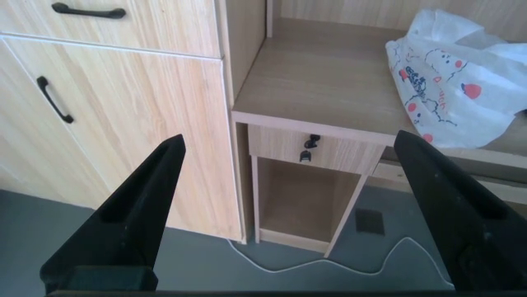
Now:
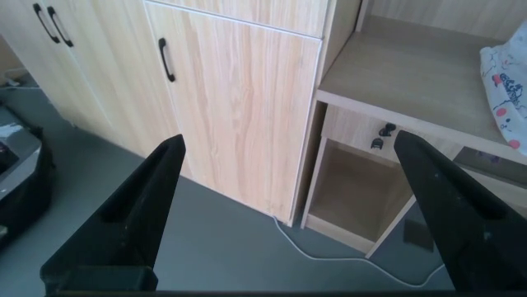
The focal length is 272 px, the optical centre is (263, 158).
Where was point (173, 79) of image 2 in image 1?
[70, 120]
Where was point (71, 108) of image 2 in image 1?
out of view
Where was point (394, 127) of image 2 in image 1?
[317, 137]
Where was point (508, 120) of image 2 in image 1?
[419, 114]
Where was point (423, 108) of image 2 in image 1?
[342, 113]
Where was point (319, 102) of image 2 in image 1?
[238, 123]
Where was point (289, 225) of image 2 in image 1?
[243, 243]
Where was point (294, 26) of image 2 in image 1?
[188, 49]
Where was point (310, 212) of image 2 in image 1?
[261, 227]
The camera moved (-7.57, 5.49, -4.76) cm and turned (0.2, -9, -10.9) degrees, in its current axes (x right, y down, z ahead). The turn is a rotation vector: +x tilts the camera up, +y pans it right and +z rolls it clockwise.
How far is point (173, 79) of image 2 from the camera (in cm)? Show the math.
In image 1: (70, 120)
Lens distortion: small
Without the rotation = (70, 120) rotated by (-0.2, 9, 10.9) degrees = (137, 95)
Disparity in x = 137 − 173 = -36 px
Pixels from centre = 137 − 263 = -126 px
Depth = (focal length × move right − pixels from centre × move ahead) / disparity = (272 × (-7.57) − (-126) × (-4.76)) / (-36) = (-2059.04 − 599.76) / (-36) = -2658.8 / (-36) = 73.9 cm
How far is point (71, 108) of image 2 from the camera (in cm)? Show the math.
In image 1: out of view, so can't triangulate
Depth by eye ≈ 119.6 cm
